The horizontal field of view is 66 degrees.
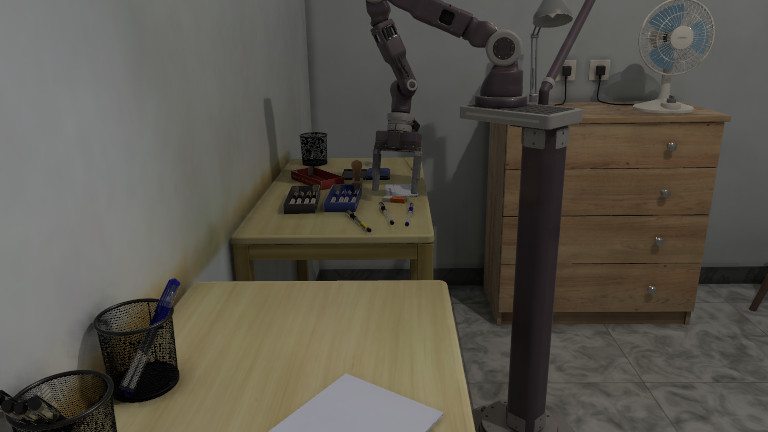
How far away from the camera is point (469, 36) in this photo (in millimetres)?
1399

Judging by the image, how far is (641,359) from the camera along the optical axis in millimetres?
2150

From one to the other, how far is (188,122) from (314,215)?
0.445 m

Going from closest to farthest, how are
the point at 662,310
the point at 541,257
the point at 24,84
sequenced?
1. the point at 24,84
2. the point at 541,257
3. the point at 662,310

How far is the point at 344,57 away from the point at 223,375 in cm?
191.9

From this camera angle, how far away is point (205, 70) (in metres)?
1.159

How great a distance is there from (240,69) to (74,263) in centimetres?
83.7

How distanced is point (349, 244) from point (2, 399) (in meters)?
0.836

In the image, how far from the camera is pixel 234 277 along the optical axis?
135.0 centimetres

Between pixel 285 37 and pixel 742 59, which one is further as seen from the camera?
pixel 742 59

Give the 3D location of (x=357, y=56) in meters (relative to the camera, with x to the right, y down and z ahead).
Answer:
(-0.111, -0.669, 2.472)

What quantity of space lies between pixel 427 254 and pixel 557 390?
97.3 cm

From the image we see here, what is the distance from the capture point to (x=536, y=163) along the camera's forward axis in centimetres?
137.4

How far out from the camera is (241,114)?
4.666 ft

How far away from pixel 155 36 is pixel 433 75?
5.567 ft

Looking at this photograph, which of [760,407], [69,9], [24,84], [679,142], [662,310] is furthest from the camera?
[662,310]

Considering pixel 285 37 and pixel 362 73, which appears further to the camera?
pixel 362 73

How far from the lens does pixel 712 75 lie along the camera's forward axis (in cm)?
246.5

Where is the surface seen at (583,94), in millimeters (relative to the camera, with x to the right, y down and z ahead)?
(846, -515, 2500)

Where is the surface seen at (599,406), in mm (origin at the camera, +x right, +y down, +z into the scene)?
(692, 612, 1893)

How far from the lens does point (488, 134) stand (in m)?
2.562

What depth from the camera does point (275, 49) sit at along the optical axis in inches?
71.87
